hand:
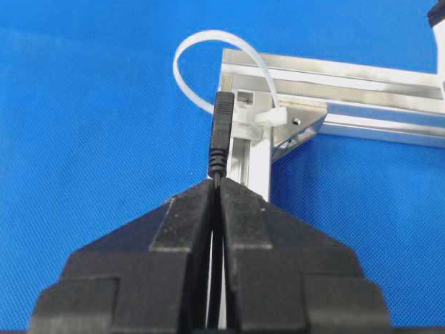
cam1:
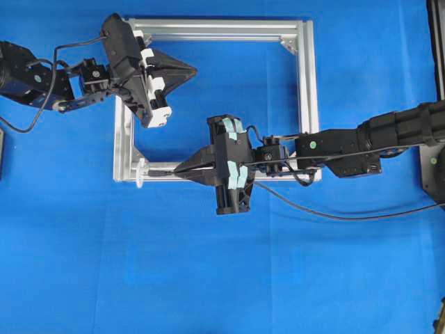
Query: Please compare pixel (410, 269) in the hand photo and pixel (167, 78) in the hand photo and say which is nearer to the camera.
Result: Pixel (410, 269) in the hand photo.
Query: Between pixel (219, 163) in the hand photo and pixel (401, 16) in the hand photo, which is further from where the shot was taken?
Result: Pixel (401, 16) in the hand photo.
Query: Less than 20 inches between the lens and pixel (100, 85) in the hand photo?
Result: Yes.
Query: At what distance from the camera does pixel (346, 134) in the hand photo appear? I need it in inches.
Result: 9.8 inches.
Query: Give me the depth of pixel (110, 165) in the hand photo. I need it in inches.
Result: 9.4 inches.
